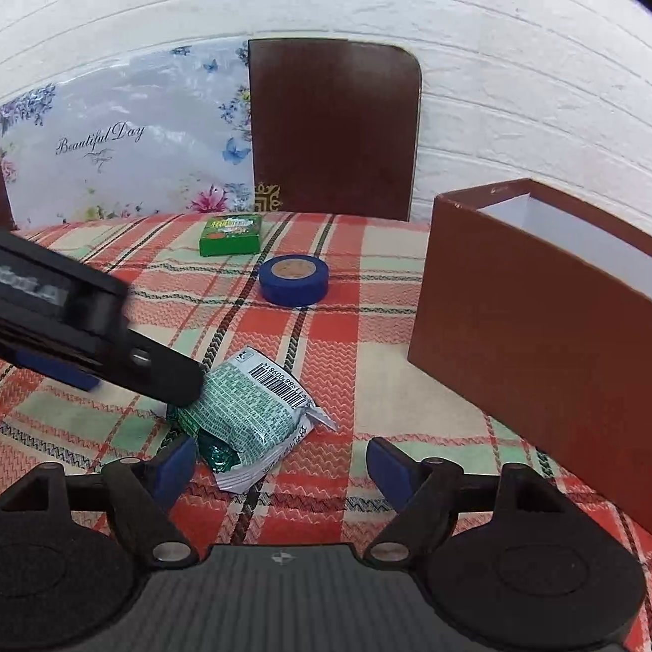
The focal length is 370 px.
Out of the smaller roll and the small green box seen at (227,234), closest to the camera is the smaller roll.
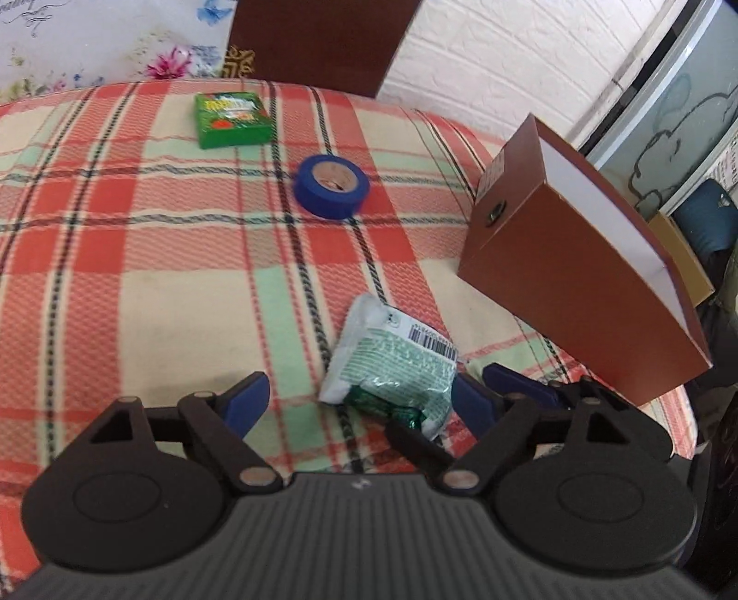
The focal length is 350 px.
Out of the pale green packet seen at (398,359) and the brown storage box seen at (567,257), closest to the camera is the pale green packet.
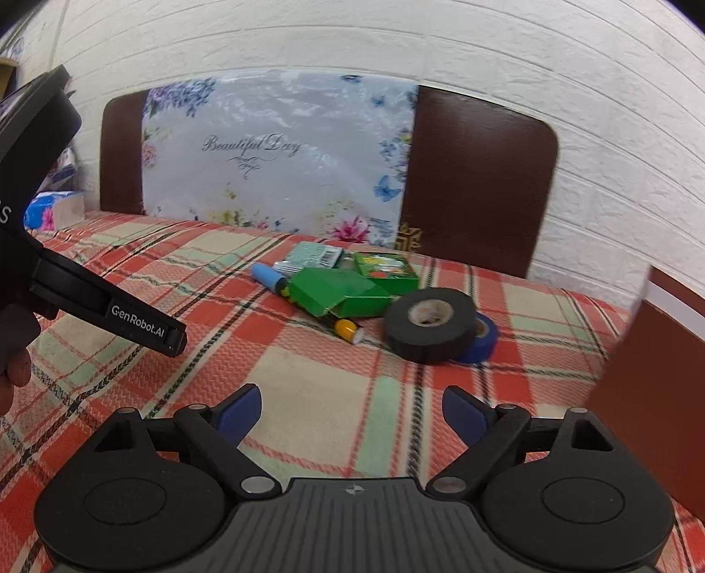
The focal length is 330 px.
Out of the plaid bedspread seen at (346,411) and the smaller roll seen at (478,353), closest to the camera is the plaid bedspread.
